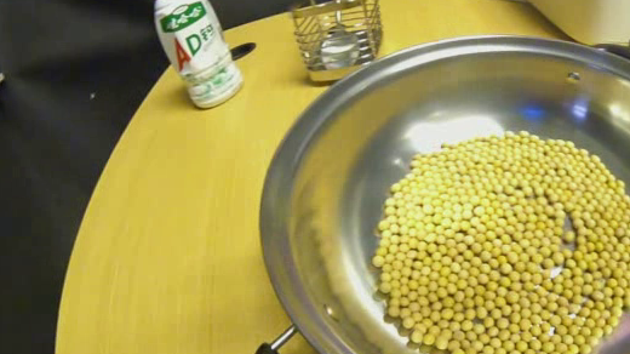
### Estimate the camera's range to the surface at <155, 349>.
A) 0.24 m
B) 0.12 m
A) 0.24 m

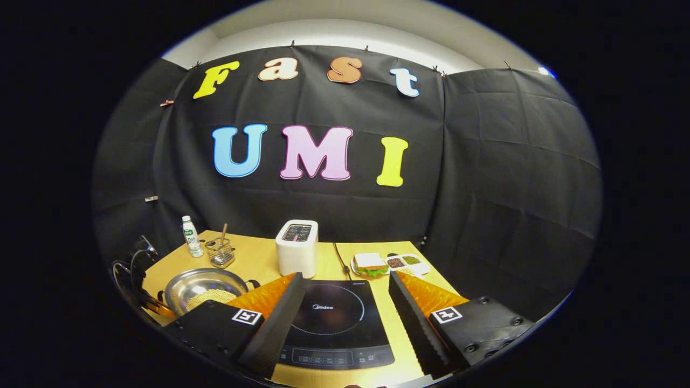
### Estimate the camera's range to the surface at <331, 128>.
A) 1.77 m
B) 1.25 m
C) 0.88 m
C) 0.88 m

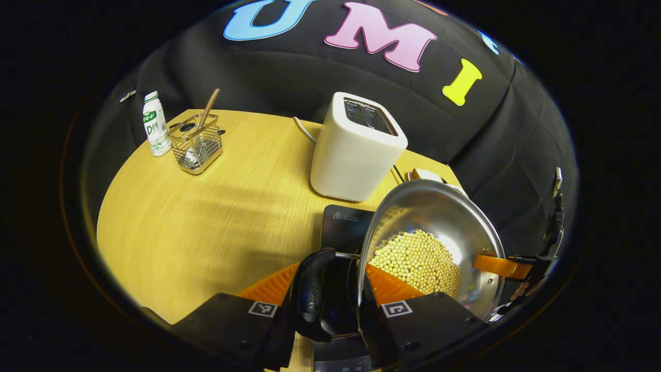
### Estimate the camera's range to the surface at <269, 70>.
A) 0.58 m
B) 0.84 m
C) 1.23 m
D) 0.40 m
D) 0.40 m

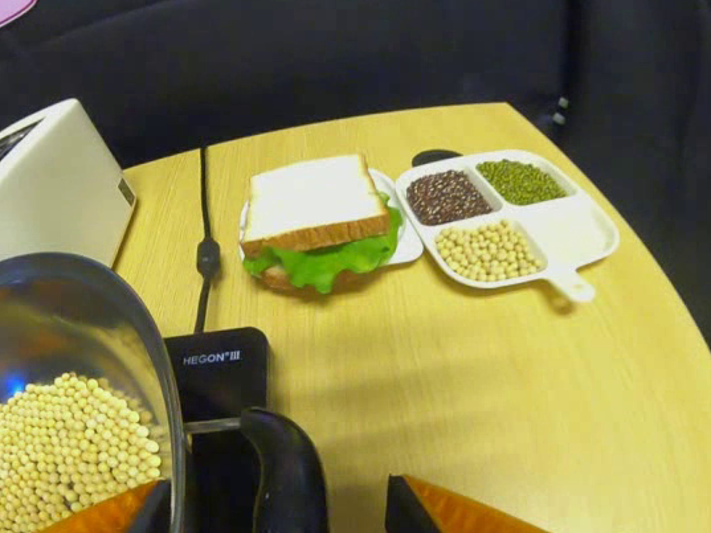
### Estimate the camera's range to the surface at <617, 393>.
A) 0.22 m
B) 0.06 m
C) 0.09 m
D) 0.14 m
A) 0.22 m

